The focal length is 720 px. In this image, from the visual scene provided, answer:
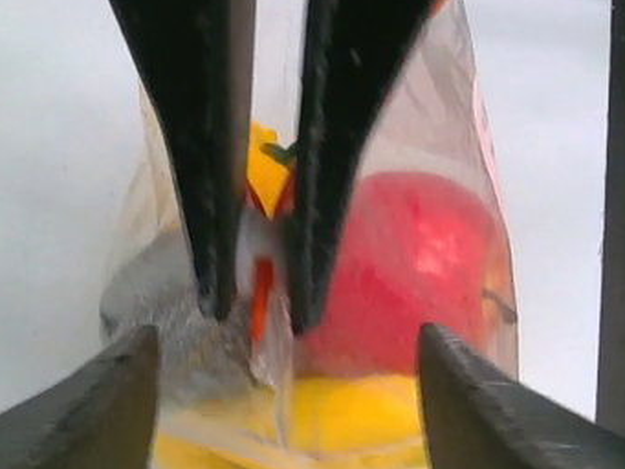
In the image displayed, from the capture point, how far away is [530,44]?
1.554 ft

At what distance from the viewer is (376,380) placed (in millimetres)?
209

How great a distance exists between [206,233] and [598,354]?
335 mm

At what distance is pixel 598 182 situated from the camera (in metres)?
0.433

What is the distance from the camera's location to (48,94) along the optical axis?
443 millimetres

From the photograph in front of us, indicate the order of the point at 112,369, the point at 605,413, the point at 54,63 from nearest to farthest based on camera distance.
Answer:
1. the point at 112,369
2. the point at 605,413
3. the point at 54,63

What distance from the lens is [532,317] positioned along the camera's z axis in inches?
15.60

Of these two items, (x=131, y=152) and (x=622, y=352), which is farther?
(x=131, y=152)

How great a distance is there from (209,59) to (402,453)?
0.150 m

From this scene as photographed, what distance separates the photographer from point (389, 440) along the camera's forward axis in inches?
8.13

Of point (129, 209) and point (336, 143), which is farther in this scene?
point (129, 209)

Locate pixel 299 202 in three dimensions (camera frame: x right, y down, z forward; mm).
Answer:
(-2, -5, 109)

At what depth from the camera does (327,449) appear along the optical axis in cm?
20.5

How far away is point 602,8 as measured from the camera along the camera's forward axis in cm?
48.9

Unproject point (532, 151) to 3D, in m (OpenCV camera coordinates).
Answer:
(0.134, -0.051, 0.440)

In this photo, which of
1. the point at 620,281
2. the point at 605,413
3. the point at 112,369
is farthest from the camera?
the point at 620,281

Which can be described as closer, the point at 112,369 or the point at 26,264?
the point at 112,369

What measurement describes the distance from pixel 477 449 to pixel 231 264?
0.049m

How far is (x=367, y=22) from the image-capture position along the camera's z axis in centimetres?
8.8

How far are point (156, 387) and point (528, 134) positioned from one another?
1.159ft

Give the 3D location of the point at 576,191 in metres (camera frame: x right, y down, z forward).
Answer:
(0.157, -0.025, 0.430)

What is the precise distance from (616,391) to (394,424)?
22.6cm

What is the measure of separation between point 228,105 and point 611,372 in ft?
1.146
